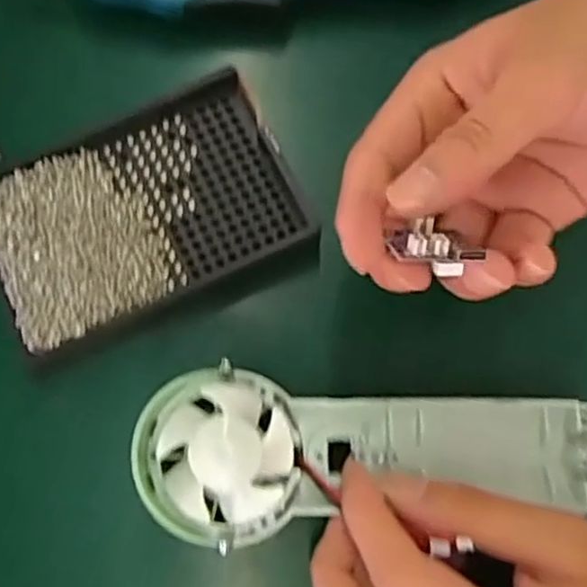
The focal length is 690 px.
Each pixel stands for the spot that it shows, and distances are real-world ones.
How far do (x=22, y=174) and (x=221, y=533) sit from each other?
0.174 m

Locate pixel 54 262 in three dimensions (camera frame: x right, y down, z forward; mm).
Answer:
(-100, -13, 283)

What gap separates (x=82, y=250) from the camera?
0.286 metres

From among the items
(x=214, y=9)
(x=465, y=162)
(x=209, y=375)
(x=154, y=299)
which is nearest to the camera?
(x=465, y=162)

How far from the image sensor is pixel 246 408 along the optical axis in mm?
251

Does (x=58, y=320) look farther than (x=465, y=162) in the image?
Yes

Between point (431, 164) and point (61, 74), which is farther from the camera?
point (61, 74)

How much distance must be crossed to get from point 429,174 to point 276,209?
99 millimetres

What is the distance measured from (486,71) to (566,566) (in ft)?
0.536

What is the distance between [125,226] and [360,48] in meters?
0.165

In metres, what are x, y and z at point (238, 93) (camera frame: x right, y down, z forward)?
(-0.026, -0.093, 0.319)

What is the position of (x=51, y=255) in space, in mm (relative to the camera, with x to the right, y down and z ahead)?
(-102, -16, 284)

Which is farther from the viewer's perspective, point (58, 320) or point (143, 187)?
point (143, 187)

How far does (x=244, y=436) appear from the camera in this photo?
246 millimetres

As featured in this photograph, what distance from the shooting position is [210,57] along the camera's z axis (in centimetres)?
35.9

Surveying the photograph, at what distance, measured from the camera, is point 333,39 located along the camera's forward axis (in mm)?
363

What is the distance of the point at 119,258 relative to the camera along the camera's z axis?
289 millimetres

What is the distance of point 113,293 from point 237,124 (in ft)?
0.319

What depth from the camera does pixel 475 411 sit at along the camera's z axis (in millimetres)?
273

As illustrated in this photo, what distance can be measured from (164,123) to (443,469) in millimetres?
192

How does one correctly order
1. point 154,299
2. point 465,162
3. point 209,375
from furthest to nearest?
point 154,299 > point 209,375 > point 465,162

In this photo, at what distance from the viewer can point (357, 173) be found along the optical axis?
0.779 ft

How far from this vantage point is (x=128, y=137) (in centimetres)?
31.0
